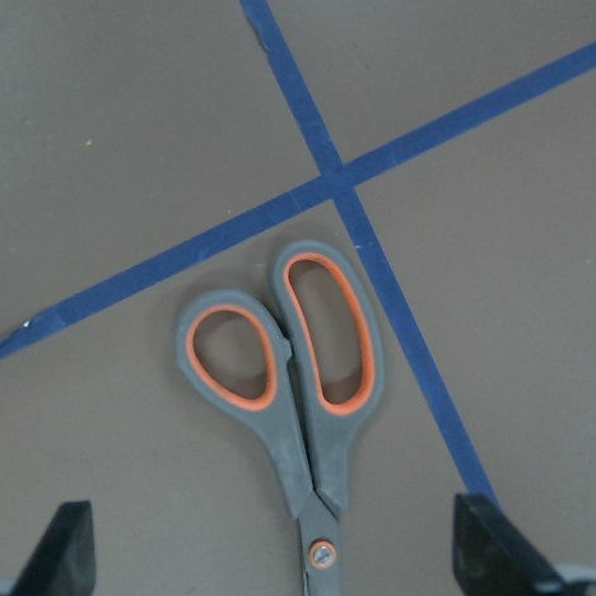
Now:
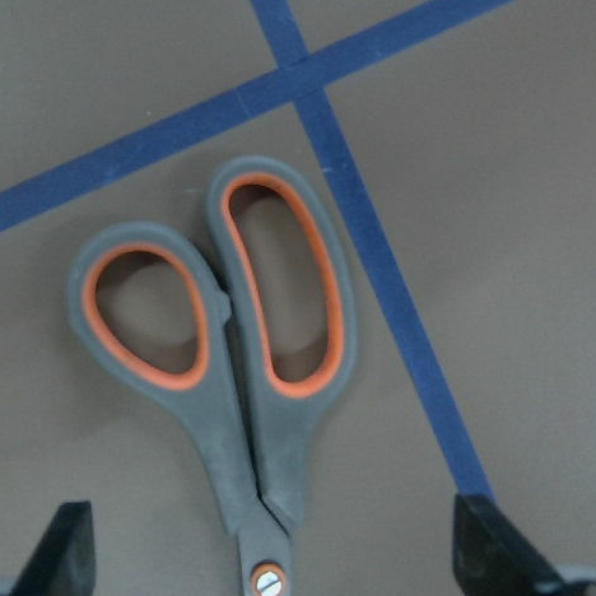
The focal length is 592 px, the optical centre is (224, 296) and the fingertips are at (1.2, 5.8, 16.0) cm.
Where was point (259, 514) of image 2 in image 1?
[315, 503]
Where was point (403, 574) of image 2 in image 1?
[424, 551]
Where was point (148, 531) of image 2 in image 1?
[231, 517]
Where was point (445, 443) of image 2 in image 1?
[453, 450]
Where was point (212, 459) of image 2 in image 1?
[279, 461]
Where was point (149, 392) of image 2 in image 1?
[234, 413]
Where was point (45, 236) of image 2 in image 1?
[156, 301]
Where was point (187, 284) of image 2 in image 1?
[260, 334]
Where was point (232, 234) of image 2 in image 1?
[291, 297]
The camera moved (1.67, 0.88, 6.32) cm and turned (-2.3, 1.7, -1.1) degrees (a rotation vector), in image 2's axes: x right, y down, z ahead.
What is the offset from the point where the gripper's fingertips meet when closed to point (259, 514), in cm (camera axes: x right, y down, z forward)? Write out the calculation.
Same point in image 1: (315, 503)
Lens distortion: small
Without the rotation = (315, 503) rotated by (2.3, -1.7, 1.1) degrees = (292, 477)
Disparity in y = 477 - 514 = -37 px
Pixels from centre = 477 - 296 = 181 px
Depth = (focal length × move down - pixels from centre × move ahead) / disparity = (592 × 0.88 - 181 × 6.32) / (-37) = (520.96 - 1143.92) / (-37) = -622.96 / (-37) = 16.8 cm
Right of the camera = (x - centre x) × depth / focal length = (259 - 224) × 16.8 / 592 = 1.0 cm
Down from the camera = (y - centre y) × depth / focal length = (514 - 296) × 16.8 / 592 = 6.2 cm
Offset = (right, down, depth) - fingertips = (1.0, 6.2, 16.8) - (1.2, 5.8, 16.0) = (-0.2, 0.4, 0.8) cm
Would the fingertips close on that exact spot? maybe
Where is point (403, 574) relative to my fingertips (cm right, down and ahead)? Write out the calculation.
Same point in image 1: (424, 551)
Lens distortion: small
Without the rotation = (424, 551) rotated by (2.3, -1.7, 1.1) degrees = (397, 525)
Disparity in y = 525 - 574 = -49 px
Pixels from centre = 525 - 296 = 229 px
Depth = (focal length × move down - pixels from centre × move ahead) / disparity = (592 × 0.88 - 229 × 6.32) / (-49) = (520.96 - 1447.28) / (-49) = -926.32 / (-49) = 18.9 cm
Right of the camera = (x - centre x) × depth / focal length = (403 - 224) × 18.9 / 592 = 5.7 cm
Down from the camera = (y - centre y) × depth / focal length = (574 - 296) × 18.9 / 592 = 8.9 cm
Offset = (right, down, depth) - fingertips = (5.7, 8.9, 18.9) - (1.2, 5.8, 16.0) = (4.5, 3.1, 2.9) cm
Would the fingertips close on that exact spot? no
